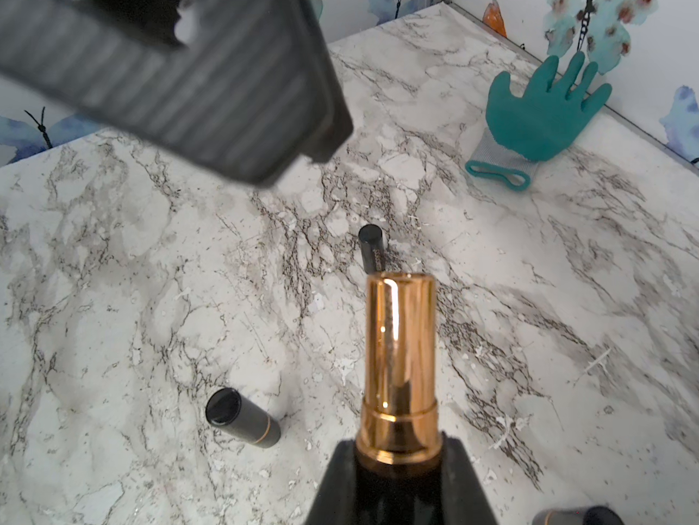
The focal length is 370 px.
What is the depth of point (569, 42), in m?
0.484
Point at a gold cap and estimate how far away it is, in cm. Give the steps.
Position in the image: (399, 438)
Edge pixels: (366, 367), (434, 370)
Span in the image = √((434 − 366)² + (370 − 367)²) = 68 px
Physical span ≈ 1.4 cm
Distance from the camera = focal length × physical span ÷ span in the image = 370 × 1.4 ÷ 68 = 7.6 cm
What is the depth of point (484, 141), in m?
0.411
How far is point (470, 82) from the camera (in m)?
0.477
